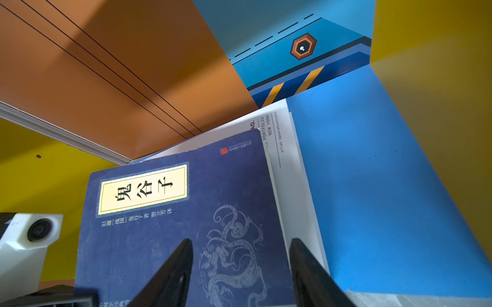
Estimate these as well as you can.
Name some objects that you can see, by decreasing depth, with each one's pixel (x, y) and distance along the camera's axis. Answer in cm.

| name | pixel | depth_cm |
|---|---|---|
| white paper booklet | [274, 121] | 19.8 |
| dark blue book | [220, 196] | 15.1 |

